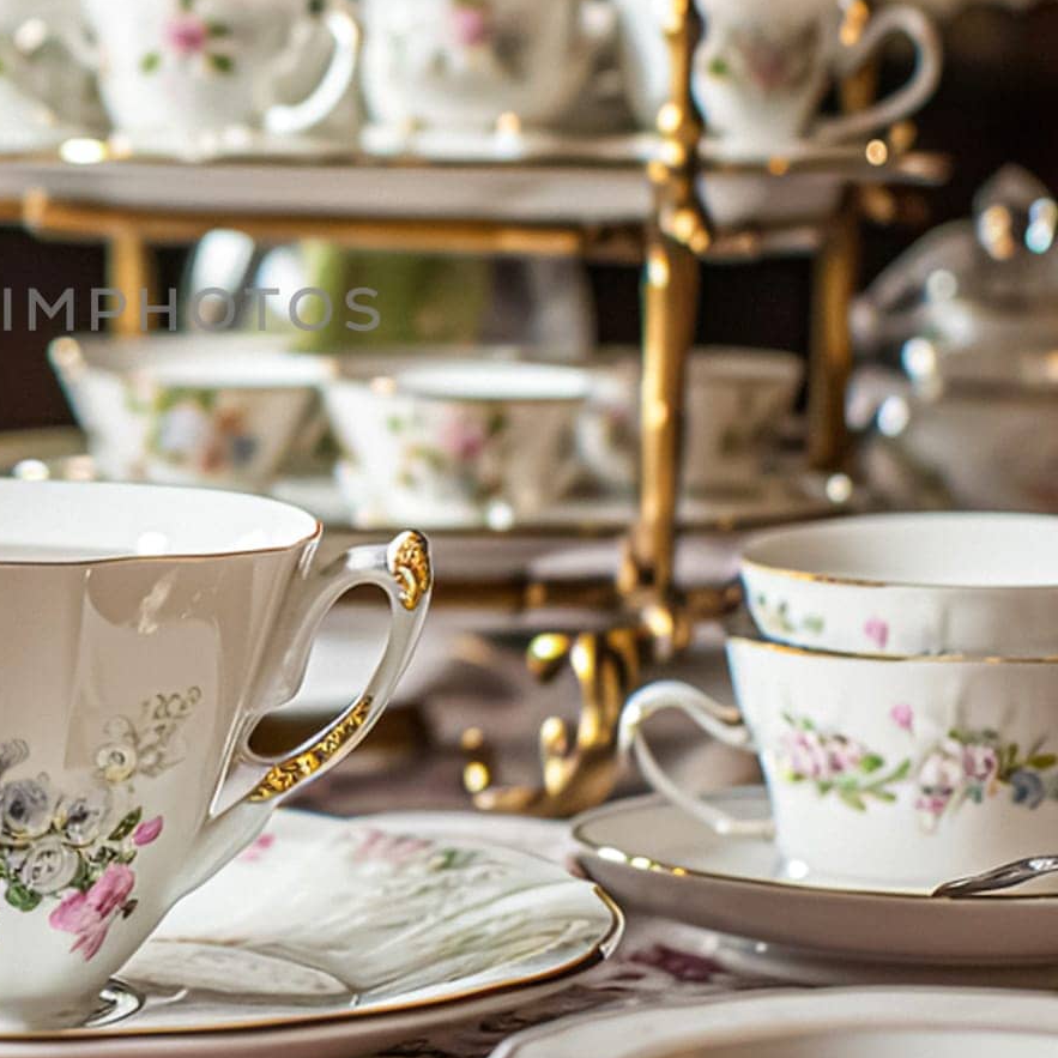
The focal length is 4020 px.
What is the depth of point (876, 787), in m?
0.66
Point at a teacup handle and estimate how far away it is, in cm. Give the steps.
Location: (288, 675)
Endpoints: (185, 889), (415, 536)
Size in the image = √((415 − 185)² + (889 − 536)²) = 421 px
Actual size ≈ 6.3 cm
Depth = focal length × actual size / size in the image = 4020 × 6.3 / 421 = 60.2 cm
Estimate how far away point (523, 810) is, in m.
0.79
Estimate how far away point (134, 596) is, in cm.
57.1
